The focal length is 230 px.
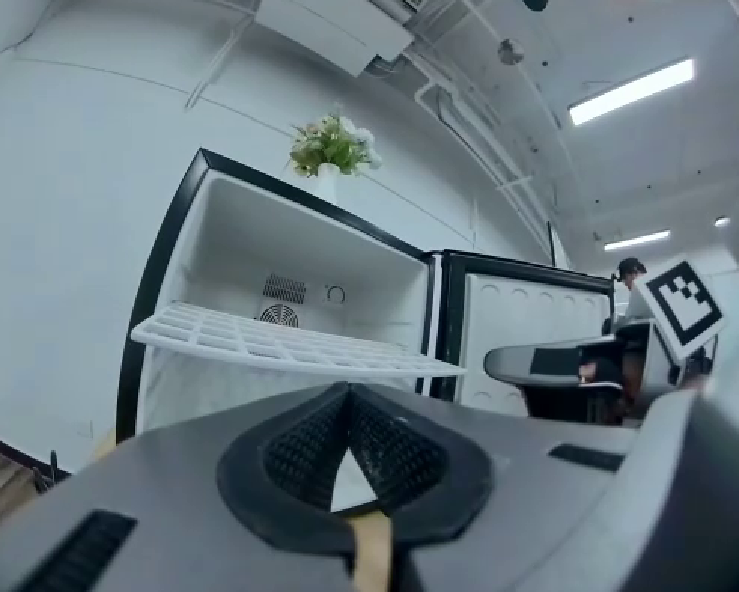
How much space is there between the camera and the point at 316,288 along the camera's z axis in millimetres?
500

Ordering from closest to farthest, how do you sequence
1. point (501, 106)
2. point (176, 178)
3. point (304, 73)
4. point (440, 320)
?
point (440, 320)
point (176, 178)
point (304, 73)
point (501, 106)

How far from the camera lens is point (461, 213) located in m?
1.802

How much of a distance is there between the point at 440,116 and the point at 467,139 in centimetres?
39.7

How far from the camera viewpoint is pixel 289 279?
465 mm

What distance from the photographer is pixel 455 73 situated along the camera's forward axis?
1.238m

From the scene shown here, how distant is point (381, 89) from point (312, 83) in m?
0.644

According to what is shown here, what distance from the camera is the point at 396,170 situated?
1.416 metres

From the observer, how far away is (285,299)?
0.457 m

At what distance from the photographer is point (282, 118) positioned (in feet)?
3.193

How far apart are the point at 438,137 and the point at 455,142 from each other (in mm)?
272

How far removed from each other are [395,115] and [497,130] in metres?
0.938

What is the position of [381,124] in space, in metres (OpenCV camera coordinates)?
(0.111, -1.236, 1.377)

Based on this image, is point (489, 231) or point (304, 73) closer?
point (304, 73)

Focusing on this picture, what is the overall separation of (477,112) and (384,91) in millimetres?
789

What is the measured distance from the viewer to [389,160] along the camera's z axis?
1.386 metres

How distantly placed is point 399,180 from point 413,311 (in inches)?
51.29

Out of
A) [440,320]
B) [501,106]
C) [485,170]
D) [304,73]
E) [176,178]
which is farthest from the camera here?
[485,170]

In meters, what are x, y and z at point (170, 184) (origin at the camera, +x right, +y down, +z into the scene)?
(-0.844, -0.460, 0.686)

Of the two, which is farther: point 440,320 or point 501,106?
point 501,106

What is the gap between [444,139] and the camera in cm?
179.2

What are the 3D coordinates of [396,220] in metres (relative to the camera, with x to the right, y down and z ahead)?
(0.177, -0.474, 1.385)

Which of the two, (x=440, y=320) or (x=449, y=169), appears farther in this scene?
(x=449, y=169)
